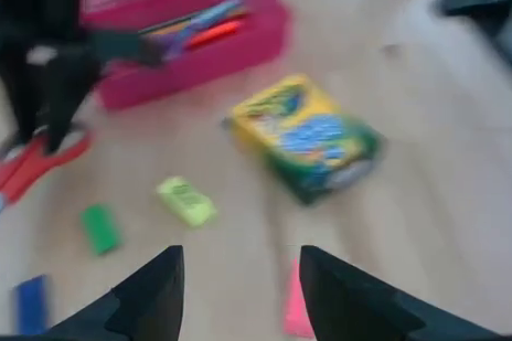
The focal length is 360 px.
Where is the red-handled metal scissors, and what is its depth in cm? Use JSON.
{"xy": [23, 169], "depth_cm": 26.5}
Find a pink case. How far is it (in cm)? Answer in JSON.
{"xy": [134, 85], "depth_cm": 34.1}
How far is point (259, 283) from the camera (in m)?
0.24
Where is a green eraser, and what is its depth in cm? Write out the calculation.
Location: (96, 217)
Endpoints: (86, 233), (114, 223)
Size in pixels = sqrt((114 - 86)**2 + (233 - 223)**2) = 30 px
Real size ~ 2.3 cm
Depth = focal length * real size / size in pixels = 360 * 2.3 / 30 = 27.6 cm
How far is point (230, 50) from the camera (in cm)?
34.5
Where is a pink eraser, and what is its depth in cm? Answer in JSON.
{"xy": [298, 326], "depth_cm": 21.7}
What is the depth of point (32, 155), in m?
0.27
